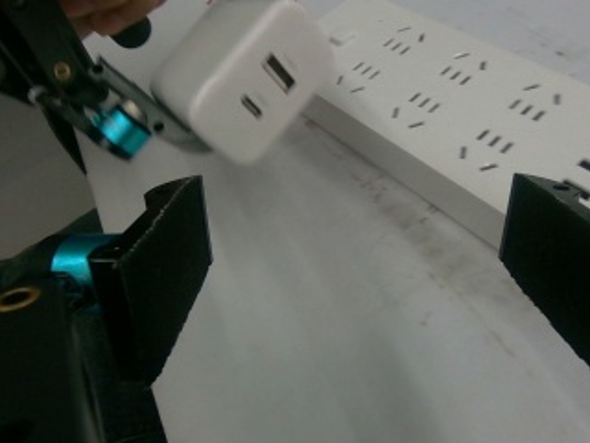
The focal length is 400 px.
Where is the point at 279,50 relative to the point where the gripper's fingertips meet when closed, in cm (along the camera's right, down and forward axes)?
(-2.2, -6.0, 1.5)

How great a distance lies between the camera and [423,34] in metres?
0.23

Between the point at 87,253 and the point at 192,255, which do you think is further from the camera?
the point at 192,255

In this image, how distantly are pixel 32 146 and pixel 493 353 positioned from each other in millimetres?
1536

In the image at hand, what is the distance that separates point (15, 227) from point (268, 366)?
125.9 cm

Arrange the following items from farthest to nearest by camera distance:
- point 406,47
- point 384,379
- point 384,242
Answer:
point 406,47 > point 384,242 > point 384,379

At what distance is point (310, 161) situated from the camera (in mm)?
239

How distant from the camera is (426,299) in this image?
0.18 meters

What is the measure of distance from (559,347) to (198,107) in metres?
0.17

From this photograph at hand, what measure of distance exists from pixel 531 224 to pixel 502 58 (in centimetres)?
15.1

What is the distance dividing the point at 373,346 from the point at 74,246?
131mm

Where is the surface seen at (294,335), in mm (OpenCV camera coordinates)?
(0, 53, 188)

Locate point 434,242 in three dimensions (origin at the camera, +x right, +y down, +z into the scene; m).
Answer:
(0.069, 0.010, 0.194)

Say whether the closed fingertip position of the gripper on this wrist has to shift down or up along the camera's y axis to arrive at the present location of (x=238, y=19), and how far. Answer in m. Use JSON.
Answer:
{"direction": "up", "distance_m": 0.071}

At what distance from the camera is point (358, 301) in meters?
0.19

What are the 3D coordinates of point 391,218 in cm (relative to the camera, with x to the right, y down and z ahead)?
(5.1, -0.1, 20.6)

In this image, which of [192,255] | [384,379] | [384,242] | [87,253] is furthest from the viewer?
[384,242]

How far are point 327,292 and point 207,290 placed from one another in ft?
0.21

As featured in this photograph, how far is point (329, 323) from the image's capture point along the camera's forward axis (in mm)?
186

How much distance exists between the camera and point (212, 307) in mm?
206

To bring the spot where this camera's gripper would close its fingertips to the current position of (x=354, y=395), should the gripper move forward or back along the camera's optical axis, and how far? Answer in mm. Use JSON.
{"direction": "forward", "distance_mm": 56}

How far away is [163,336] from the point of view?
88 mm

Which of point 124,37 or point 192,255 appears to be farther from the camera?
point 124,37

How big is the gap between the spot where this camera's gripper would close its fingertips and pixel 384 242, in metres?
0.09

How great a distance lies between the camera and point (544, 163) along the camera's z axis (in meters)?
0.17

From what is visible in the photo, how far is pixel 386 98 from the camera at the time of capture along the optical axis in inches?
8.30

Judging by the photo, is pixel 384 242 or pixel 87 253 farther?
pixel 384 242
